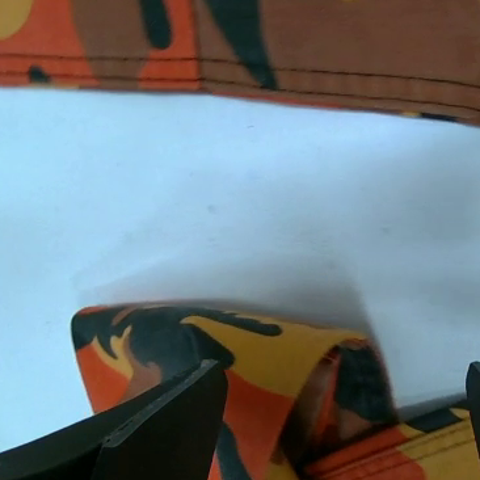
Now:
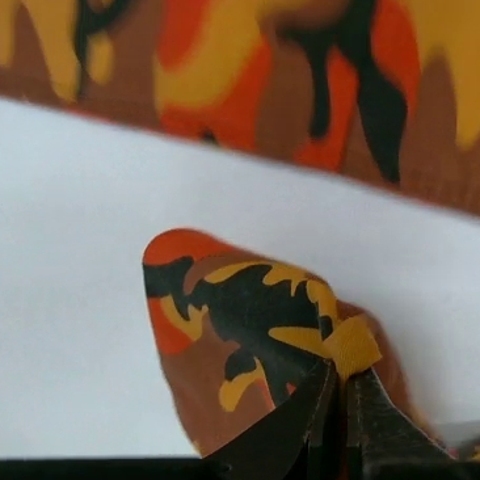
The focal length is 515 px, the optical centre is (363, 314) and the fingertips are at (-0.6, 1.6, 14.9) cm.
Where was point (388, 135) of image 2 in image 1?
[246, 19]
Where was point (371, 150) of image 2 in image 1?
[233, 47]
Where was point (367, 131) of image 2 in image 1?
[218, 21]
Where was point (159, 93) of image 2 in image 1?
out of view
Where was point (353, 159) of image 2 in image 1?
[212, 64]
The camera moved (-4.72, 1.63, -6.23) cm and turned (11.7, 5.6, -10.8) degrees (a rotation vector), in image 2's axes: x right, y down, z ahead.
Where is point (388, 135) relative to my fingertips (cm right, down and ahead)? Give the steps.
In image 1: (246, 19)
Lens distortion: small
Without the rotation = (246, 19) rotated by (-11.7, -5.6, 10.8) degrees = (250, 121)
Disparity in x = 250 - 388 = -138 px
Pixels from centre = 250 - 363 = -113 px
Depth = (focal length * move right - pixels from centre * move ahead) / disparity = (515 * (-4.72) - (-113) * (-6.23)) / (-138) = (-2430.8 - 703.99) / (-138) = -3134.79 / (-138) = 22.7 cm
Right of the camera = (x - centre x) * depth / focal length = (388 - 363) * 22.7 / 515 = 1.1 cm
Down from the camera = (y - centre y) * depth / focal length = (135 - 314) * 22.7 / 515 = -7.9 cm
From the fingertips = (right, down, depth) - fingertips = (1.1, -7.9, 22.7) - (-0.6, 1.6, 14.9) = (1.7, -9.5, 7.8) cm
Would the fingertips close on that exact spot? no
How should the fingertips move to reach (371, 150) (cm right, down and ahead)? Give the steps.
In image 1: (233, 47)
Lens distortion: small
Without the rotation = (233, 47) rotated by (-11.7, -5.6, 10.8) degrees = (232, 142)
Disparity in x = 232 - 371 = -139 px
Pixels from centre = 232 - 363 = -131 px
Depth = (focal length * move right - pixels from centre * move ahead) / disparity = (515 * (-4.72) - (-131) * (-6.23)) / (-139) = (-2430.8 - 816.13) / (-139) = -3246.93 / (-139) = 23.4 cm
Right of the camera = (x - centre x) * depth / focal length = (371 - 363) * 23.4 / 515 = 0.4 cm
Down from the camera = (y - centre y) * depth / focal length = (150 - 314) * 23.4 / 515 = -7.5 cm
From the fingertips = (right, down, depth) - fingertips = (0.4, -7.5, 23.4) - (-0.6, 1.6, 14.9) = (1.0, -9.1, 8.5) cm
Would the fingertips close on that exact spot? no
